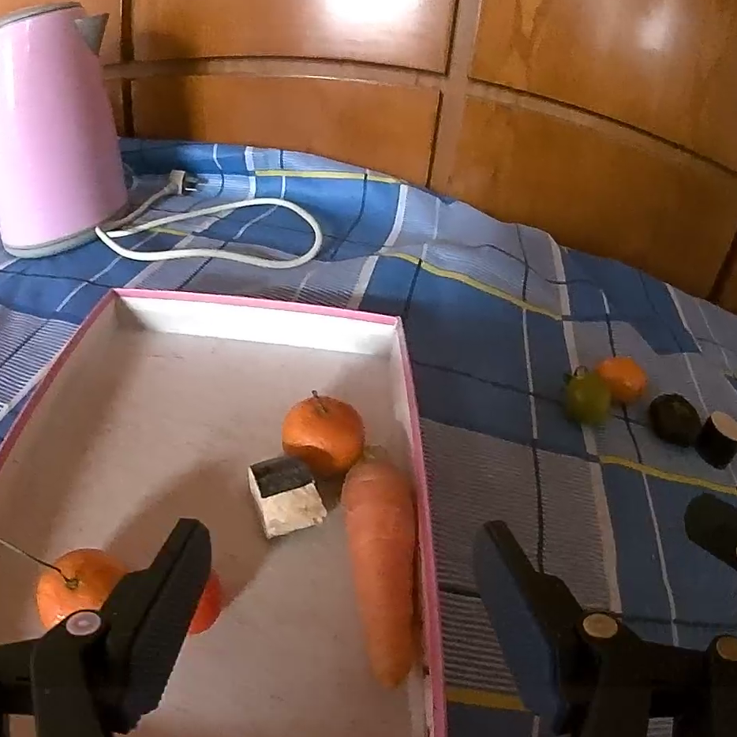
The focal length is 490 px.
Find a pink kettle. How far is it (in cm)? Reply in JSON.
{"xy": [52, 173], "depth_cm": 34.4}
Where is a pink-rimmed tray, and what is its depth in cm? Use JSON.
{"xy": [144, 426], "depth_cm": 23.8}
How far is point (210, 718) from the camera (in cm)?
14.0
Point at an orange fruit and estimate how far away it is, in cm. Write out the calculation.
Pixel: (324, 430)
Edge pixels: (290, 408), (357, 459)
Size in pixels = sqrt((357 - 290)^2 + (459 - 408)^2) = 84 px
Actual size: about 3.8 cm
Distance = focal length * actual size / size in pixels = 490 * 3.8 / 84 = 22.2 cm
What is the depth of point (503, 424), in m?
0.277
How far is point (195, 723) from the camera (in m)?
0.137
